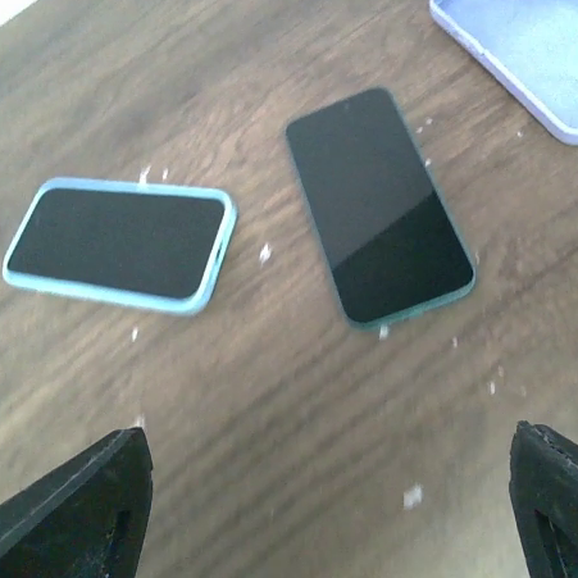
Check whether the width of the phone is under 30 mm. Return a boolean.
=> false
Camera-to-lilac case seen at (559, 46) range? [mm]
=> 297
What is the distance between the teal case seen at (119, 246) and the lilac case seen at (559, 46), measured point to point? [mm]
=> 291
